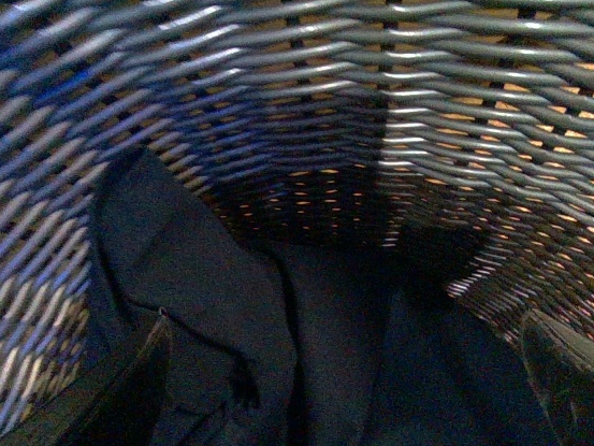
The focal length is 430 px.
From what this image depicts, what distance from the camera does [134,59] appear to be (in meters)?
0.135

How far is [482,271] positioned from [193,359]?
184 millimetres

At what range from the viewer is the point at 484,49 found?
0.133 meters

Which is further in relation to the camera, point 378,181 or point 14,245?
point 378,181

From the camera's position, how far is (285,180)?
0.219 metres

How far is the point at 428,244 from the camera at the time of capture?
258 millimetres

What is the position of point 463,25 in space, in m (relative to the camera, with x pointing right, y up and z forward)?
(0.049, 0.059, 0.126)

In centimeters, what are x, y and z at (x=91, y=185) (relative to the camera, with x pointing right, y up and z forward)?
(-8.1, 1.5, 16.8)

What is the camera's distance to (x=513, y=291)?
265mm

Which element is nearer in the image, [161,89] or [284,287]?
[161,89]

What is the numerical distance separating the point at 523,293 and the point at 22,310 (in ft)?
0.870

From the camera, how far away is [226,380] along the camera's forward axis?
0.206m

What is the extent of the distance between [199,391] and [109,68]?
0.493 ft

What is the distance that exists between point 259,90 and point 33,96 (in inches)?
2.90

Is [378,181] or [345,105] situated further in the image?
[378,181]

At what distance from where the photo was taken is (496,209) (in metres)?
0.213

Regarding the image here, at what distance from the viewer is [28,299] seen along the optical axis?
0.569ft

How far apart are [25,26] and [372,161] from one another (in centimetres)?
14.2

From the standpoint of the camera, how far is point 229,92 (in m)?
0.160

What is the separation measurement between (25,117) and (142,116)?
38 millimetres

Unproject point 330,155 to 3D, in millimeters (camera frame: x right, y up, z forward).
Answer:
(16, 32, 200)
